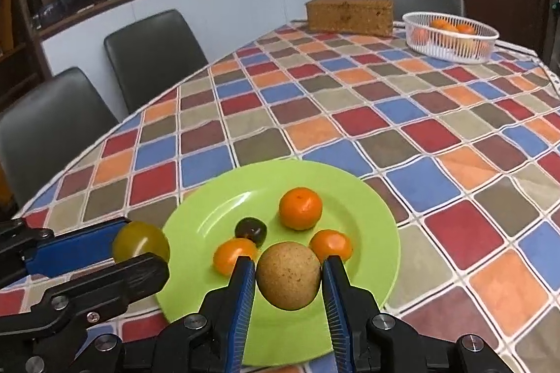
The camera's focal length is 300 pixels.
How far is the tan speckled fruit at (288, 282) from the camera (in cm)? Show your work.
Actual size ≈ 2.9 cm
Opposite edges: (288, 241), (288, 310)
Size in the image = 310 − 241 = 69 px
Depth = focal length × actual size / size in the image = 300 × 2.9 / 69 = 12.6 cm
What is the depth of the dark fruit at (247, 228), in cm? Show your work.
Actual size ≈ 2.8 cm
Opposite edges: (237, 224), (266, 236)
Size in the image = √((266 − 237)² + (236 − 224)²) = 31 px
Depth = focal length × actual size / size in the image = 300 × 2.8 / 31 = 27.1 cm
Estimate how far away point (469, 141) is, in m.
0.366
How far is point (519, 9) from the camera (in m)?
1.408
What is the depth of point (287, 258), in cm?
11.8
